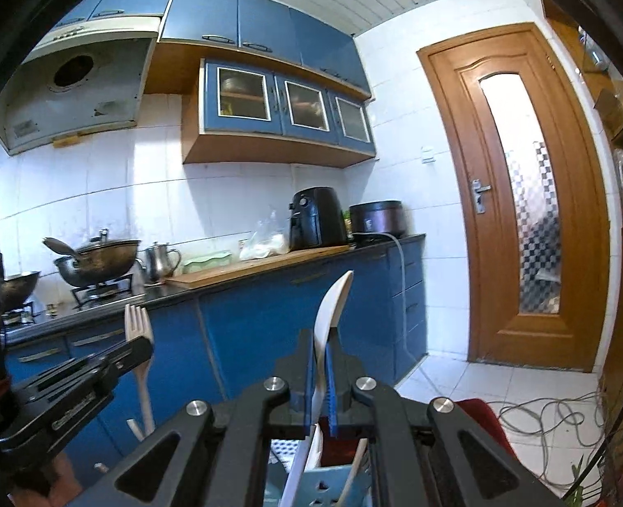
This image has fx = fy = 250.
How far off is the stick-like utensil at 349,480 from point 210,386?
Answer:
58.0 centimetres
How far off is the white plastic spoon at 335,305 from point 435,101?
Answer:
153.3 centimetres
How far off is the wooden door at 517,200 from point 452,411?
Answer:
134.8 centimetres
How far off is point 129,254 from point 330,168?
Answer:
134.9 centimetres
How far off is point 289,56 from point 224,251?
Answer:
101.7 centimetres
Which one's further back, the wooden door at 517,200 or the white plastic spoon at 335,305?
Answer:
the wooden door
